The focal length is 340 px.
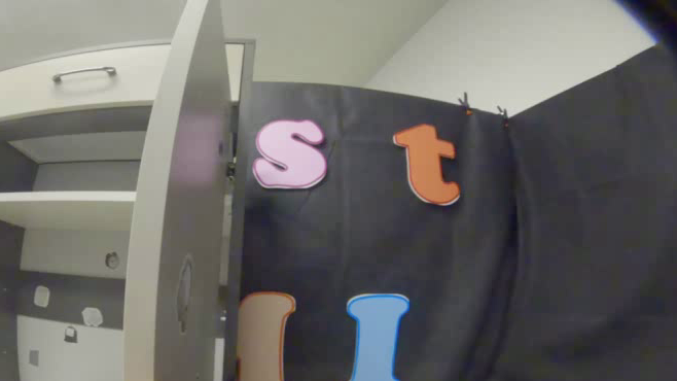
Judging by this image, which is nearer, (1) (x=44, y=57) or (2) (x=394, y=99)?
(1) (x=44, y=57)

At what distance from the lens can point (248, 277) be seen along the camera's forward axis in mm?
703

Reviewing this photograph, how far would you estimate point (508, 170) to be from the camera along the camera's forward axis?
0.99 m

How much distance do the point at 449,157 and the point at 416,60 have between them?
1.28 metres

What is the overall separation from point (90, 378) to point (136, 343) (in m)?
0.63

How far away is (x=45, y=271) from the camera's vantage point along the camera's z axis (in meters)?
0.48

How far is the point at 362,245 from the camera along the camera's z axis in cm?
77.0

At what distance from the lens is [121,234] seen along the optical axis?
1.862 feet

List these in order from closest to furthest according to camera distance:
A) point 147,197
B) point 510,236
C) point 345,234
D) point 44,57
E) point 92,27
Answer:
point 147,197 < point 44,57 < point 345,234 < point 510,236 < point 92,27

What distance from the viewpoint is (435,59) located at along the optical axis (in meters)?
1.72

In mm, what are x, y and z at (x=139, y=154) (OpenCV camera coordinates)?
(-382, -98, 572)

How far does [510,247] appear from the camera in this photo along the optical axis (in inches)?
35.73

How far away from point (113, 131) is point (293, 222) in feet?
1.51

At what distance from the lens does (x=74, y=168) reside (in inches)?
22.25

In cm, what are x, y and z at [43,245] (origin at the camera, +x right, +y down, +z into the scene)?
(-62.6, 10.0, 49.9)

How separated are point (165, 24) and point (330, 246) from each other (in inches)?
67.22

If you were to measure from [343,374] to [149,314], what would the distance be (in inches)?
28.09

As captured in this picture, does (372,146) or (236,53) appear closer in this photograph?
(236,53)

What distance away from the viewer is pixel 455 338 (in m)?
0.75

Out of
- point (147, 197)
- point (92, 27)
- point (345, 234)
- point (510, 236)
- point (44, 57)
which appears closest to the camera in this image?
point (147, 197)

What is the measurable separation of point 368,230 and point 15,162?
82.0 centimetres

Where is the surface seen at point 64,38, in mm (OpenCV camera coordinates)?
(-1440, -1176, 1293)

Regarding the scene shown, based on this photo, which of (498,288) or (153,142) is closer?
(153,142)
